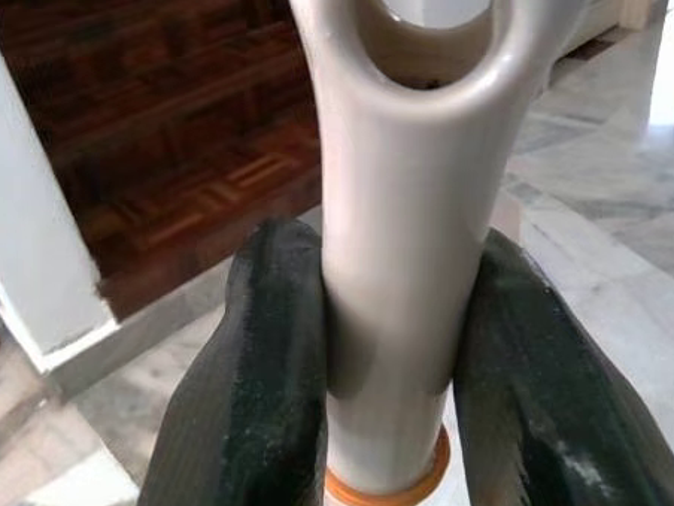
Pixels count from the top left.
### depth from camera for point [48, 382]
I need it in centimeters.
110.5 cm

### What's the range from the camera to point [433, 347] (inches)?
3.2 in

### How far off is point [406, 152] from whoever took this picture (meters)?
0.061 m

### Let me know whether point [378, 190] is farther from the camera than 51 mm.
yep

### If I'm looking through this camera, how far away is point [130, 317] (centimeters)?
117.4 cm

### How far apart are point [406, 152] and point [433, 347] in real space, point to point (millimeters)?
30 mm

